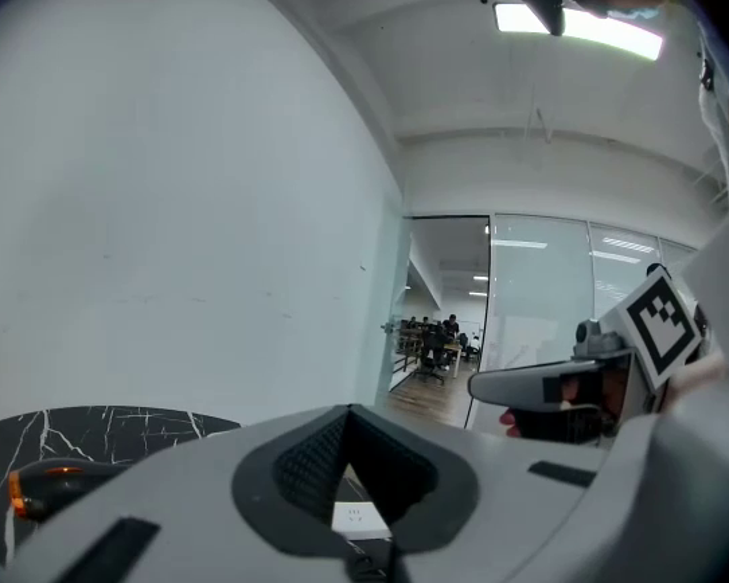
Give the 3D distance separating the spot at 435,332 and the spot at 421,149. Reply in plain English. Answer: In the real scene, the spot at 435,332 and the spot at 421,149 are separated by 3.246 m, point to point.
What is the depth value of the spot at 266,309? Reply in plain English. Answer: Relative to the camera, the spot at 266,309 sits at a depth of 0.713 m.
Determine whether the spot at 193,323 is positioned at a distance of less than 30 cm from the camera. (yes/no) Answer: no
